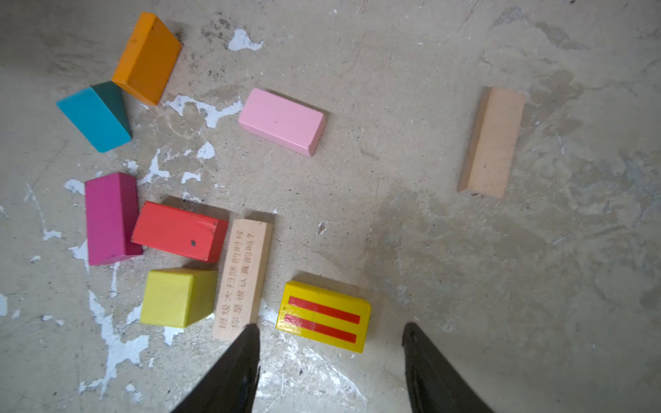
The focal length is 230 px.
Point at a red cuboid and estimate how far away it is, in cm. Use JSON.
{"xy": [179, 232], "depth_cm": 16.5}
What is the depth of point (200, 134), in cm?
19.2
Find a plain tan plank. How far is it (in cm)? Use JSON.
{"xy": [491, 143], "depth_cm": 16.1}
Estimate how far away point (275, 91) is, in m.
0.194
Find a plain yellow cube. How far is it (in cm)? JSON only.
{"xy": [176, 297], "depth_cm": 14.3}
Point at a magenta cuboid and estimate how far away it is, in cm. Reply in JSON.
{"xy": [111, 218], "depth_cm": 16.9}
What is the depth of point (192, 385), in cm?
16.3
